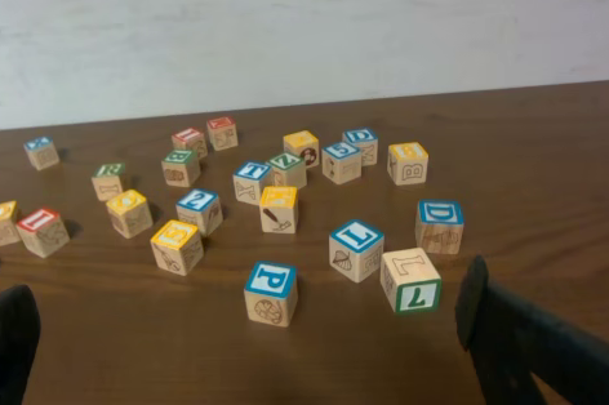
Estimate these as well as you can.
If the image is given a quarter turn counterclockwise, would the yellow-faced cube at (176,241) end up above or below the yellow block at (279,196)?
1. below
2. above
-> 1.
Suppose an object were set at the exact midpoint of the yellow-faced cube at (176,241) and the yellow block at (279,196). Would it show up left of the yellow-faced cube at (176,241) in the image?
1. no
2. yes
-> 1.
